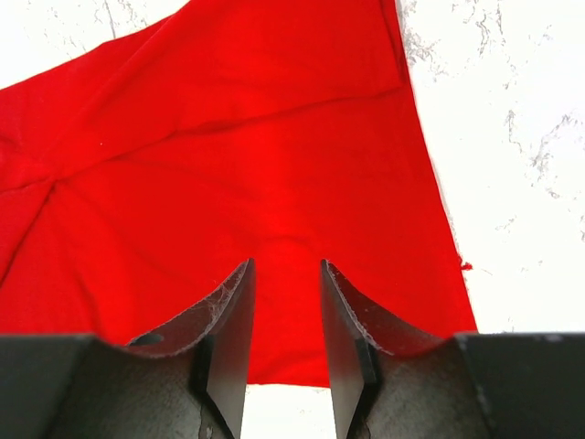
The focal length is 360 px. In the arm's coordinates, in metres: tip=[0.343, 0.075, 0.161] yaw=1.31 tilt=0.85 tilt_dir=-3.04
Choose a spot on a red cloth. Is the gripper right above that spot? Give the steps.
Red cloth: pixel (224, 134)
Where the gripper would land: (355, 230)
Offset right in the image: about -0.117 m
Offset up in the image: about 0.082 m
Image right, in the arm's axes = (cos(yaw), sin(yaw)) = (cos(1.31), sin(1.31)) = (0.258, 0.966)
Image up, in the arm's axes = (-sin(yaw), cos(yaw)) = (-0.966, 0.258)
Move = offset right * image right + offset up * image up = -0.117 * (0.258, 0.966) + 0.082 * (-0.966, 0.258) = (-0.109, -0.092) m
Goal = tip + move = (0.343, 0.075) + (-0.109, -0.092) = (0.234, -0.017) m
Distance to move = sqrt((-0.109)^2 + (-0.092)^2) = 0.143 m
Lined up (within 0.02 m)? 0.143 >= 0.02, so no
